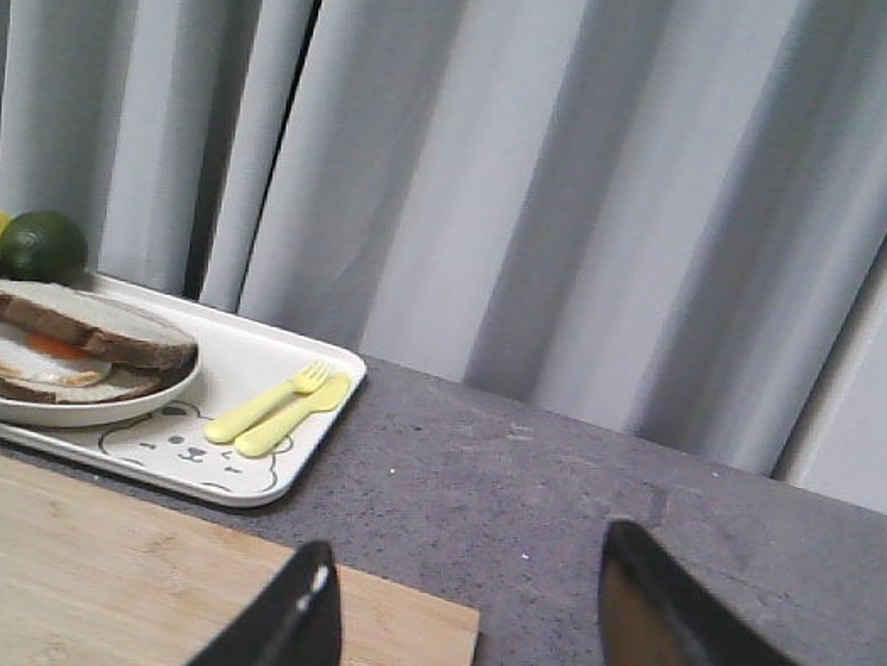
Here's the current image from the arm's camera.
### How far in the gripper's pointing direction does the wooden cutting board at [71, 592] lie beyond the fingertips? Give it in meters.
Moving straight along its axis, the tool tip reaches the level of the wooden cutting board at [71, 592] after 0.23 meters.

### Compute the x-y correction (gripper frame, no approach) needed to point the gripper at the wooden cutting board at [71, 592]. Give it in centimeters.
In the gripper's own frame, pointing the fingers straight at the wooden cutting board at [71, 592] calls for a shift of 19 centimeters left and 17 centimeters down.

